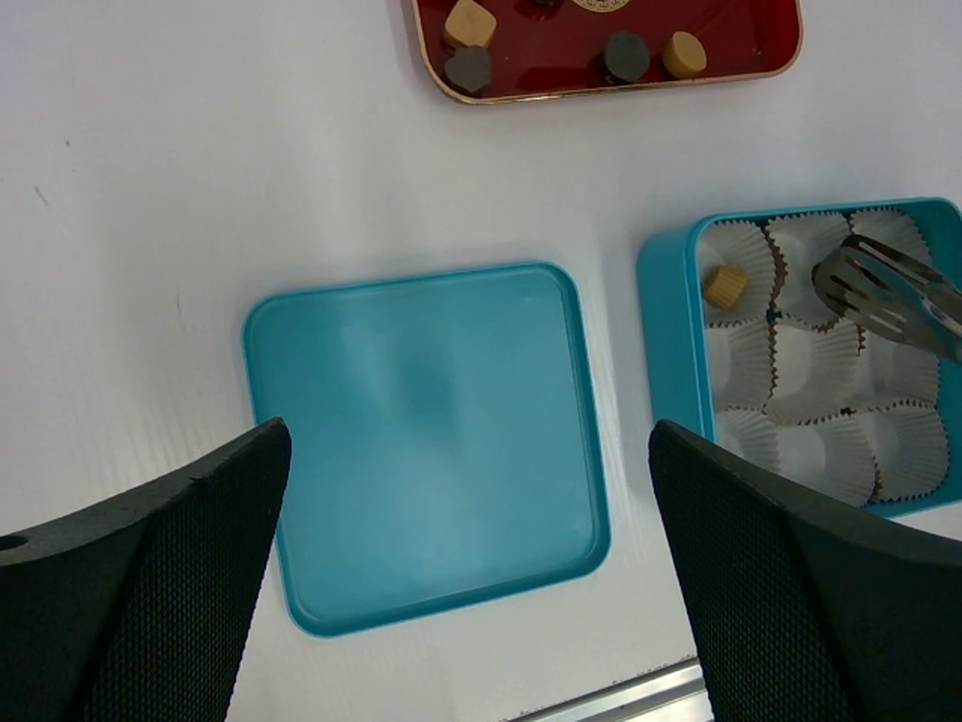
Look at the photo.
Which would be closer to the fingertips, the blue box at (672, 316) or the red tray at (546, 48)?
the blue box

